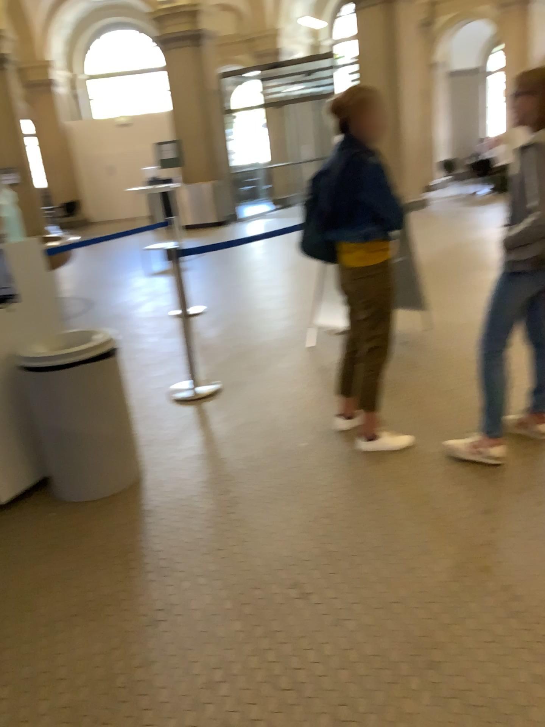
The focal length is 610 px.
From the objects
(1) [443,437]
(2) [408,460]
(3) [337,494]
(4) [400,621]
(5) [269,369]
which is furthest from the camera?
(5) [269,369]

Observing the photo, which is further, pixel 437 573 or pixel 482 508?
pixel 482 508

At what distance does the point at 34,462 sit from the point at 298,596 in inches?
62.9

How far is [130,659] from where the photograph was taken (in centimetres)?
189

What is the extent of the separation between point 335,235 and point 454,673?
1.83 meters

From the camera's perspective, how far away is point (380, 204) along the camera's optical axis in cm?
271

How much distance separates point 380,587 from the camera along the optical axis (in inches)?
81.9

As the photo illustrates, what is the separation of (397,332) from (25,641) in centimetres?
346

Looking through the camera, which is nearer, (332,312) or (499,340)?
(499,340)

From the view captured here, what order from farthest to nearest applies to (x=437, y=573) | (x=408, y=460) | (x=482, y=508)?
(x=408, y=460)
(x=482, y=508)
(x=437, y=573)

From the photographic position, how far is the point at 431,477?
2711 mm

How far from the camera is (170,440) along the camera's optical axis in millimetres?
3395

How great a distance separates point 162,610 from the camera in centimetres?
209

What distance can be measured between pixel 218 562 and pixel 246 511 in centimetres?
34

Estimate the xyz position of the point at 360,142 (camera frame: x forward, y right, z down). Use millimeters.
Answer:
(2604, 373, -940)

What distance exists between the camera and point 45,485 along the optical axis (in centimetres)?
304

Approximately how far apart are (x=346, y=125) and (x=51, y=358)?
1.63 metres

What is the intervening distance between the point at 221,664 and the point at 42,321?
6.36ft

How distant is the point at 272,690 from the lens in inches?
67.8

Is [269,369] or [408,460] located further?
[269,369]

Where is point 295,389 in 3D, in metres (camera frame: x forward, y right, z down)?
(3.91, 0.14, 0.18)

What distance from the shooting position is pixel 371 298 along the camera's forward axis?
283 cm

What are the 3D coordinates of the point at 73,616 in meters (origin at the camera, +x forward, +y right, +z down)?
(2.11, -0.69, 0.88)
